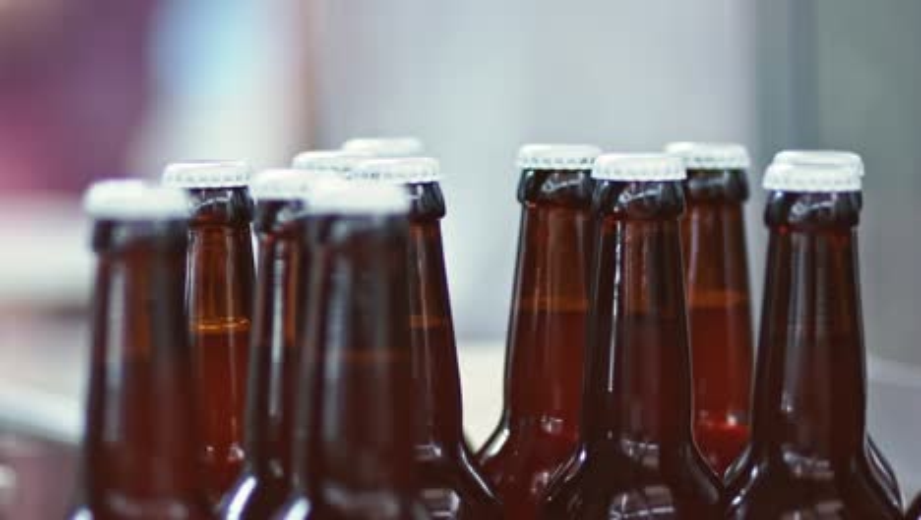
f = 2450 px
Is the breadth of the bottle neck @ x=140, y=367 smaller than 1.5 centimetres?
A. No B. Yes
A
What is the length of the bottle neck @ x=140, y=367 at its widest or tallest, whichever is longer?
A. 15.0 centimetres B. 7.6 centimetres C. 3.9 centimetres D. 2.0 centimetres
B
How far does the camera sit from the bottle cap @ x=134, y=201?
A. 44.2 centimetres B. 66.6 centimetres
B
